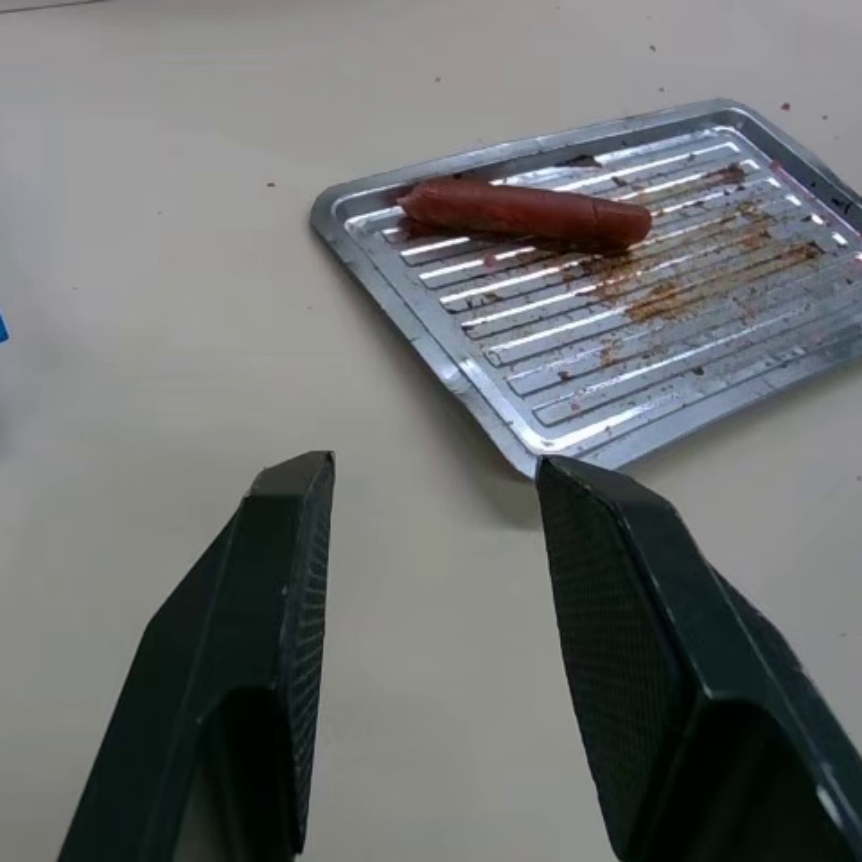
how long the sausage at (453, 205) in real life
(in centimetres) 8.8
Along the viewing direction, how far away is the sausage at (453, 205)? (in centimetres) 24.1
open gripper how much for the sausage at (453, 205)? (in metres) 0.016
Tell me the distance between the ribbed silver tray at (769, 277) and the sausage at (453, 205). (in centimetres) 12.3
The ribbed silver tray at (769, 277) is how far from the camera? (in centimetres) 26.1
